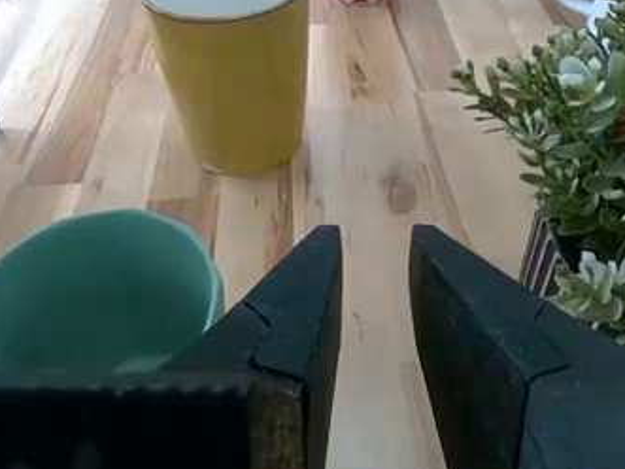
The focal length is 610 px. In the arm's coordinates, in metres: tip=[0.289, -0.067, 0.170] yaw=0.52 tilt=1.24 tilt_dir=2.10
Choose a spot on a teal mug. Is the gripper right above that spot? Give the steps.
Teal mug: at (87, 301)
Where the gripper would land: below the picture
Error right in the picture ≈ -0.111 m
Error up in the picture ≈ 0.076 m
Picture right, in the arm's axes = (cos(yaw), sin(yaw)) = (cos(0.52), sin(0.52)) = (0.868, 0.497)
Picture up, in the arm's axes = (-sin(yaw), cos(yaw)) = (-0.497, 0.868)
Move = error right × picture right + error up × picture up = -0.111 × (0.868, 0.497) + 0.076 × (-0.497, 0.868) = (-0.134, 0.011) m
Goal = tip + move = (0.289, -0.067) + (-0.134, 0.011) = (0.155, -0.056) m
Distance to move = √((-0.134)² + 0.011²) = 0.134 m
Lined up (within 0.02 m)? 0.134 ≥ 0.02, so no
